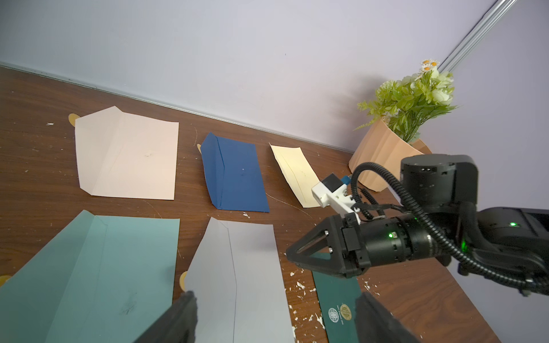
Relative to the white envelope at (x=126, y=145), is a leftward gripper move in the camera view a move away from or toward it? Toward.
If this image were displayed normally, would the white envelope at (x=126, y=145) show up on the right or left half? Left.
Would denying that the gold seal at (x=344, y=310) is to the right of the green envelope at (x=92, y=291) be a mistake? Yes.
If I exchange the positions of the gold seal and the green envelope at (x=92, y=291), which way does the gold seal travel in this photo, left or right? Left.
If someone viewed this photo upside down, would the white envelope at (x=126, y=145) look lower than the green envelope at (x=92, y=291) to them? Yes.
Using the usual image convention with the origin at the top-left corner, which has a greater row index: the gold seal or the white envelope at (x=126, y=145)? The gold seal.
